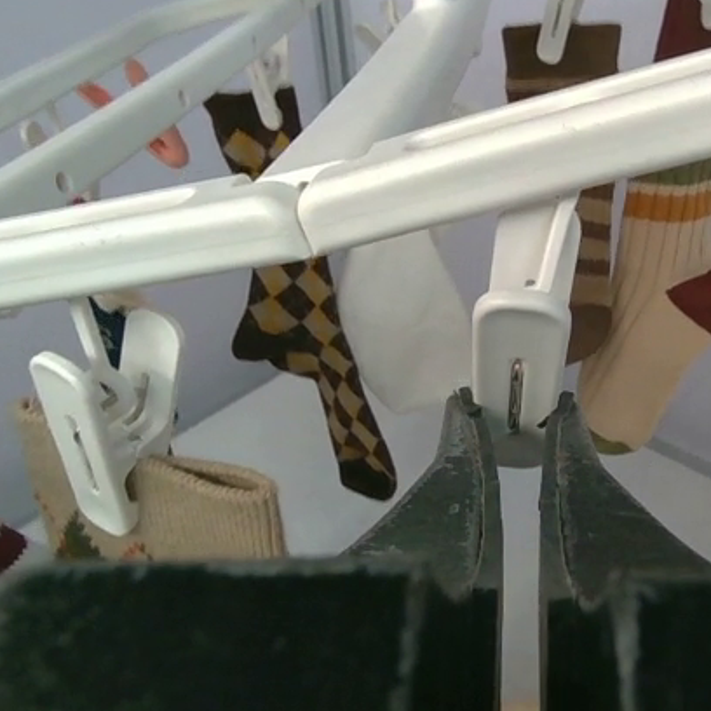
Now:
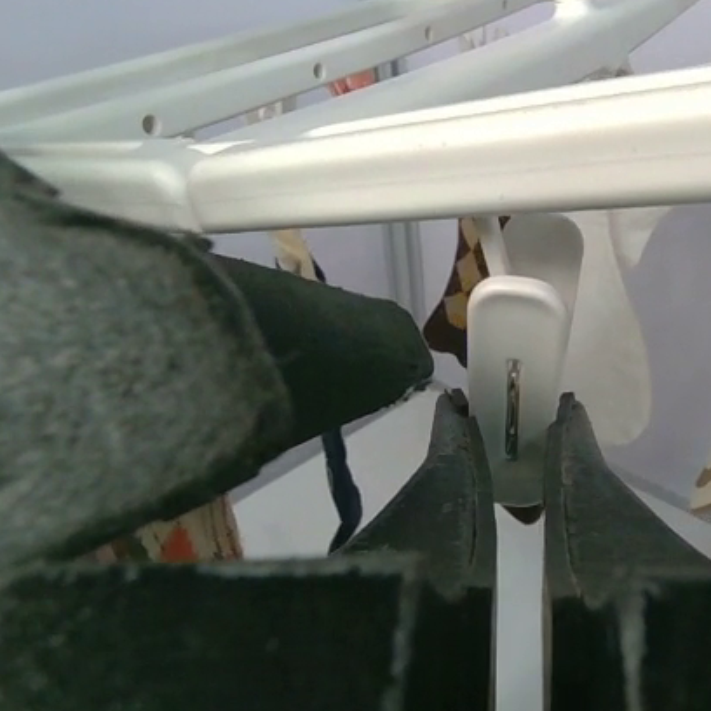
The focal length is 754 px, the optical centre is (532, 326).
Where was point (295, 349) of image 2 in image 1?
moved
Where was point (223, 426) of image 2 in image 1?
moved
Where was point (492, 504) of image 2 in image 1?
on the gripper
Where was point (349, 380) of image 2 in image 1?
moved
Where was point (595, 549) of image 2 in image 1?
on the gripper
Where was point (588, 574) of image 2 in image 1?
on the gripper
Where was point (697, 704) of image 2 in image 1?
on the gripper
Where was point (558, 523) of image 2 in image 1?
on the gripper
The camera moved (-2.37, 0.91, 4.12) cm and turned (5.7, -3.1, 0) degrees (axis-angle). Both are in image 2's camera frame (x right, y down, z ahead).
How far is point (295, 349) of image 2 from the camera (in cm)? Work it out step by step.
Same point in image 1: it moved, so can't triangulate
Depth by eye: about 11.5 cm
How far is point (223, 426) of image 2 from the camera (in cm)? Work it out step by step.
Same point in image 1: it moved, so can't triangulate
Depth by eye: about 10.2 cm
